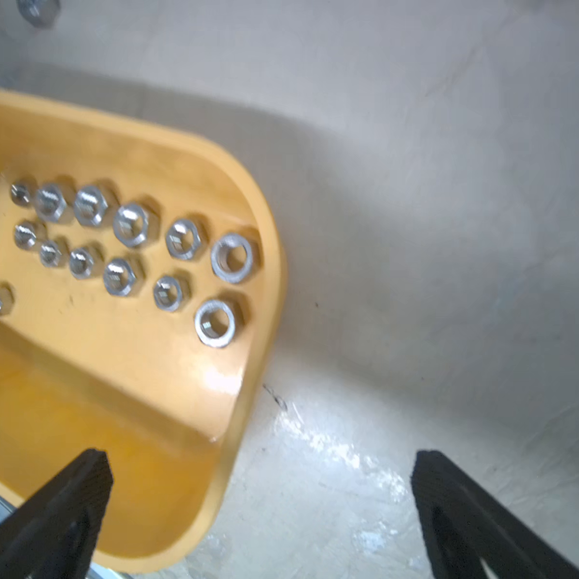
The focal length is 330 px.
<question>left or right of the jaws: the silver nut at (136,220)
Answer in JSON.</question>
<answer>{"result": "left"}</answer>
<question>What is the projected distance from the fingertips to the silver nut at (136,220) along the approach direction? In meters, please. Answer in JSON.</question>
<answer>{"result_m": 0.138}</answer>
